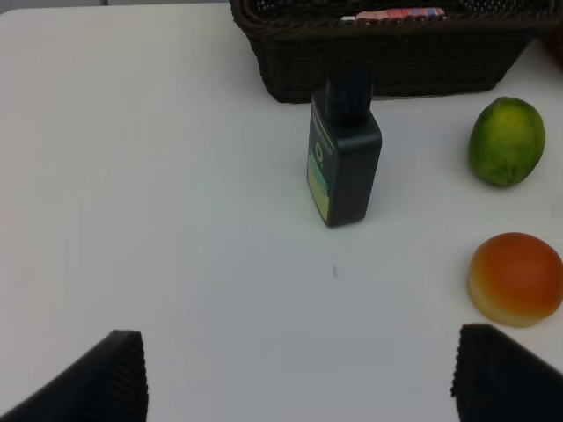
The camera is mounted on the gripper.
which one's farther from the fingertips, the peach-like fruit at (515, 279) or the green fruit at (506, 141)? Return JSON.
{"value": "green fruit"}
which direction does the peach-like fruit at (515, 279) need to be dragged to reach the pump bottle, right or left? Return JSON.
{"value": "left"}
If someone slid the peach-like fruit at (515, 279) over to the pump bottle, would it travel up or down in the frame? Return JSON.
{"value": "up"}
